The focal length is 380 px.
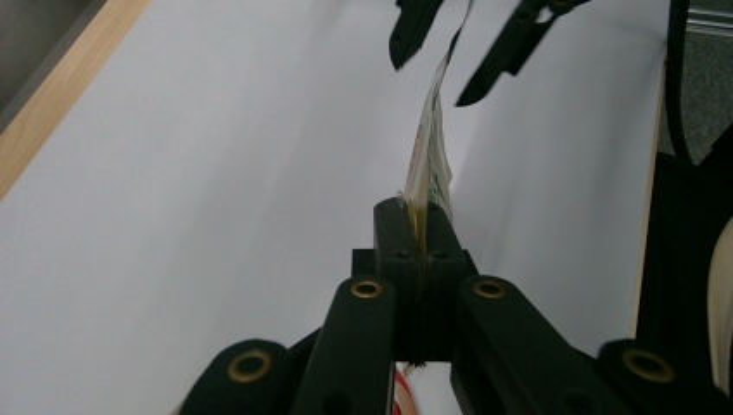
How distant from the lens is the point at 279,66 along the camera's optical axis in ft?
1.13

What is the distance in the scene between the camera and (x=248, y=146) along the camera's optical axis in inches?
12.41

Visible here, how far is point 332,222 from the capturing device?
0.914 feet

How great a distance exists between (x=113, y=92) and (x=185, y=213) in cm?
16.5

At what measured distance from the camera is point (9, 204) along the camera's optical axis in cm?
32.7

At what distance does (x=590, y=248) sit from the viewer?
247 millimetres

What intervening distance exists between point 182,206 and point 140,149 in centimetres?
7.7

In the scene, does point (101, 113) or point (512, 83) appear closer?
point (512, 83)

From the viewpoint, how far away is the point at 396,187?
282 mm

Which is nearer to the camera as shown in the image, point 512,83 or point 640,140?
point 640,140

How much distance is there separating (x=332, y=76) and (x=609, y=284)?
264mm

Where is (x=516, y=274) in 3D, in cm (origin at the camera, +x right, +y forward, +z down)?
(9.9, 24.7, 4.4)

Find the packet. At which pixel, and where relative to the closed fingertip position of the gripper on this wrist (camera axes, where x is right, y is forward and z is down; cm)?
(431, 168), offset (1.3, 1.7, -2.1)

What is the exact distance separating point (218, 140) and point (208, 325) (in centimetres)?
15.3

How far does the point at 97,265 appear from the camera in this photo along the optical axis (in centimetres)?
29.3

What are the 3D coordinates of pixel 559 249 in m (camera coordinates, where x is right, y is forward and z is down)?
(0.128, 0.249, 0.028)

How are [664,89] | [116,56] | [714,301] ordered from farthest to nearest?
[116,56] > [664,89] > [714,301]

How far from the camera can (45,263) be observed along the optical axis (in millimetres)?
301
